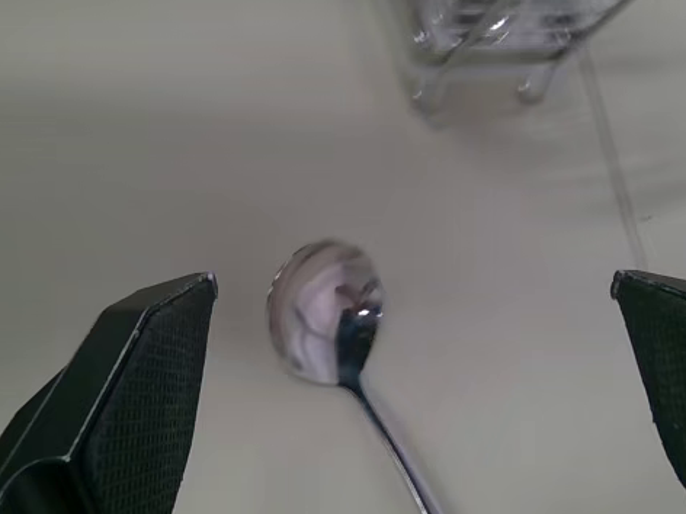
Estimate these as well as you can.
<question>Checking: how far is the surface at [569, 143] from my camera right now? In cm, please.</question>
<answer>26.5 cm</answer>
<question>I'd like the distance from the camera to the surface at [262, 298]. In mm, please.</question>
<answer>184 mm</answer>
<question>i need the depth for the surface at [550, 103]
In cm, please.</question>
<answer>26.7 cm</answer>
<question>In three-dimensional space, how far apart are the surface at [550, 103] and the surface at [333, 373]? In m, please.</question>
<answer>0.169 m</answer>
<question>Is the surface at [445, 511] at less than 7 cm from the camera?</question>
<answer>No</answer>
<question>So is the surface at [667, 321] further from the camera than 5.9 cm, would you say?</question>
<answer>Yes</answer>
